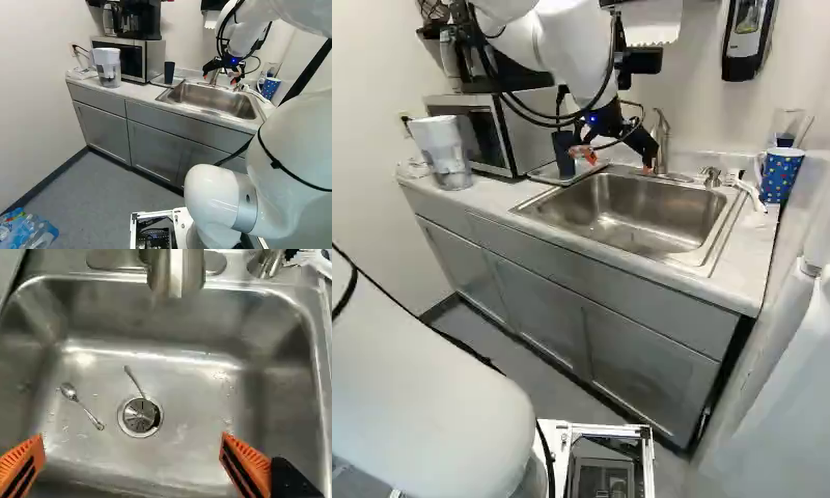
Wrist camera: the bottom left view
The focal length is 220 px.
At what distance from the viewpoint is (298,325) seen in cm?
43.0

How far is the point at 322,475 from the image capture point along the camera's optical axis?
0.325 m

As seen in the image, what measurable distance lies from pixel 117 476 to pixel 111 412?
0.150 meters

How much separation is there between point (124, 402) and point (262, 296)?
0.361 meters

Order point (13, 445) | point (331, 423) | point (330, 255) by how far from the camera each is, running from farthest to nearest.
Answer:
point (330, 255) → point (13, 445) → point (331, 423)

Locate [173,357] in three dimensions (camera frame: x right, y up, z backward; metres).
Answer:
(0.016, 0.041, -0.595)

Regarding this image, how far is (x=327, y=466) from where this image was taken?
1.071ft

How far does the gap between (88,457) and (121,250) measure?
17.66 inches

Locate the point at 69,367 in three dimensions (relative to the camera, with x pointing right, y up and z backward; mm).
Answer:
(-255, 16, -562)

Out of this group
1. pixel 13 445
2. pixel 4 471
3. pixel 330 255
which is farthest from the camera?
pixel 330 255

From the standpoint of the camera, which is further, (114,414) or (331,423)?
(114,414)

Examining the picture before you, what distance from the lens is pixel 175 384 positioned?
0.576m

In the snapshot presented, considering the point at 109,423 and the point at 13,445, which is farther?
the point at 109,423

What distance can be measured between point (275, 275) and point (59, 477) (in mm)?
593

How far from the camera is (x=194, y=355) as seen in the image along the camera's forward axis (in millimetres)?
591

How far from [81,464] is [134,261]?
0.448 meters

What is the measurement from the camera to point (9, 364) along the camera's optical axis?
0.407 meters

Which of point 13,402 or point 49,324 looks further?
point 49,324

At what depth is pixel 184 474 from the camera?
1.643ft

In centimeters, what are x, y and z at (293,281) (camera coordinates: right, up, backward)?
(21.6, 15.8, -43.6)

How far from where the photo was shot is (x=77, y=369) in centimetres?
56.4

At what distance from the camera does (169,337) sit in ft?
1.850

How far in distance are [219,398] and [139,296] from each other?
11.87 inches
